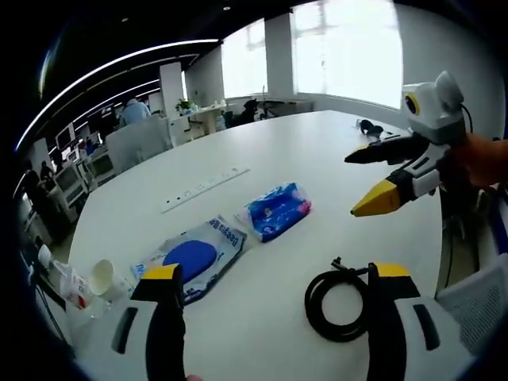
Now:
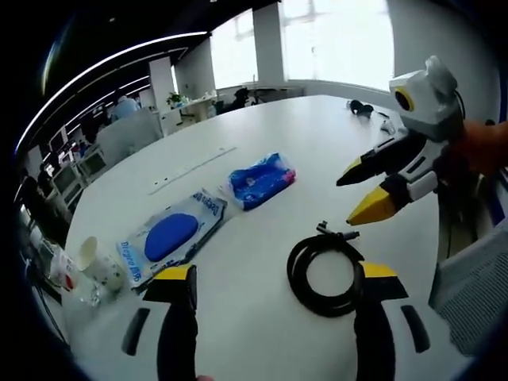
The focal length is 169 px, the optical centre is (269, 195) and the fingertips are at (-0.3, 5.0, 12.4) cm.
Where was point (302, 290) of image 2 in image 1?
[317, 320]
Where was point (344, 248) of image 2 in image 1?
[355, 282]
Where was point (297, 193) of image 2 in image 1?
[312, 225]
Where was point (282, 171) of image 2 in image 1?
[299, 202]
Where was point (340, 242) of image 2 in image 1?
[352, 277]
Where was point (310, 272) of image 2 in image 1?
[325, 303]
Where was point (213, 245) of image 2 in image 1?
[232, 276]
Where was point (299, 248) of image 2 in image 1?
[316, 281]
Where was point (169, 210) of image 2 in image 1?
[184, 236]
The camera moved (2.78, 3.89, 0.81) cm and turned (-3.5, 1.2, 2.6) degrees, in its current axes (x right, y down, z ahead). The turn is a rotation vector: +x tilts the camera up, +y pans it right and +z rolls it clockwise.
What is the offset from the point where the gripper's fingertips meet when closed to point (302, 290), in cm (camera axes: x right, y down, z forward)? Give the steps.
In image 1: (317, 320)
Lens distortion: too large to triangulate
Depth ≈ 16.8 cm
Right of the camera ≈ 3.7 cm
Down from the camera ≈ 10.8 cm
From the fingertips = (right, down, depth) − fingertips = (3.7, 10.8, 16.8) − (-0.3, 5.0, 12.4) = (4.0, 5.8, 4.4) cm
Between the fingers? no
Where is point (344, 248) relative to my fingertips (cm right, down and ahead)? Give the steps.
In image 1: (355, 282)
Lens distortion: too large to triangulate
Depth ≈ 20.2 cm
Right of the camera ≈ 9.9 cm
Down from the camera ≈ 7.1 cm
From the fingertips = (right, down, depth) − fingertips = (9.9, 7.1, 20.2) − (-0.3, 5.0, 12.4) = (10.2, 2.1, 7.8) cm
Between the fingers? no
